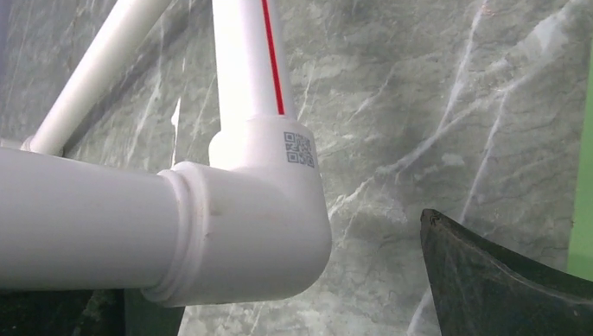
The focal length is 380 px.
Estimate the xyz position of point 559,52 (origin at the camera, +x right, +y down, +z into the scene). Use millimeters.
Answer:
(93, -41, 125)

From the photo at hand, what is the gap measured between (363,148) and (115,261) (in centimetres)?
11.9

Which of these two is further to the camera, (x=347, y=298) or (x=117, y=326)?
(x=347, y=298)

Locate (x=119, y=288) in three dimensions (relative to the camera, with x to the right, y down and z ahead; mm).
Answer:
(-38, 26, 84)

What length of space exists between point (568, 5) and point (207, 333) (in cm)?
24.3

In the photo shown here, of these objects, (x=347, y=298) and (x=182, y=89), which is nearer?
(x=347, y=298)

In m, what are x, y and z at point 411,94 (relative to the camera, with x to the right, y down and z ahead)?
(0.050, -0.032, 0.161)

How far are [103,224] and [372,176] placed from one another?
0.116 meters

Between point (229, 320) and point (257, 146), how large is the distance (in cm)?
14.3

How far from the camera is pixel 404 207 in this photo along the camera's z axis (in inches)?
6.20

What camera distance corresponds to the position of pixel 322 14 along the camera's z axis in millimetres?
199

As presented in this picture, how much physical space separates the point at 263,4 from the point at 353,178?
3.32 inches

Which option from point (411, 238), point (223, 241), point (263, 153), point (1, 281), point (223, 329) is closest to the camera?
point (1, 281)

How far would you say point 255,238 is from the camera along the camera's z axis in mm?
101

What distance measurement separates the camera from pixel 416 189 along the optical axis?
155 mm

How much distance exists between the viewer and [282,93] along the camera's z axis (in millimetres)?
135

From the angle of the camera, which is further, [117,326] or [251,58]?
[251,58]

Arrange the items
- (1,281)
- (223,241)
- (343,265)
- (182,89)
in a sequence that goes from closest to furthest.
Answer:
(1,281), (223,241), (343,265), (182,89)

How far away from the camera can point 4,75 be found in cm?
60.0

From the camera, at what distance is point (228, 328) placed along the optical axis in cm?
22.0

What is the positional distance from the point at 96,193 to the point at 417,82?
0.424 feet

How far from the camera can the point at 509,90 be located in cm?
13.5

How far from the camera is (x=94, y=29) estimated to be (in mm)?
394
